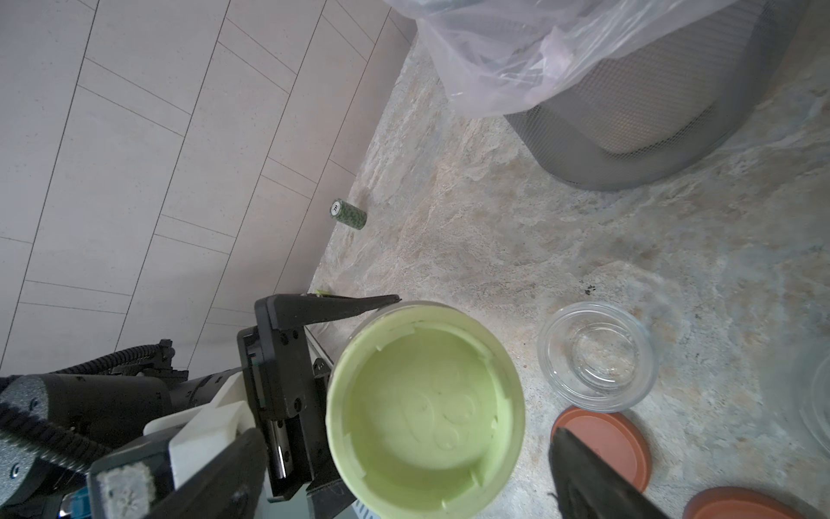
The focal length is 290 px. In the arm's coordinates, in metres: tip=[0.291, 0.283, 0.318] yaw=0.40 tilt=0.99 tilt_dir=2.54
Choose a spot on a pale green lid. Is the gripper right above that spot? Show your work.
Pale green lid: at (425, 413)
Going straight down, the gripper lands at: (463, 427)
Offset right in the image ≈ -0.013 m
Offset up in the image ≈ 0.005 m
Image right, in the arm's axes = (cos(yaw), sin(yaw)) = (cos(0.40), sin(0.40)) = (0.921, 0.389)
Image up, in the arm's axes = (-sin(yaw), cos(yaw)) = (-0.389, 0.921)
Move = offset right * image right + offset up * image up = -0.013 * (0.921, 0.389) + 0.005 * (-0.389, 0.921) = (-0.014, 0.000) m
New position = tip + move = (0.291, 0.283) + (-0.014, 0.000) = (0.277, 0.283) m
Distance to move = sqrt((-0.014)^2 + 0.000^2) = 0.014 m
Lined up (within 0.02 m)? 0.014 < 0.02, so yes
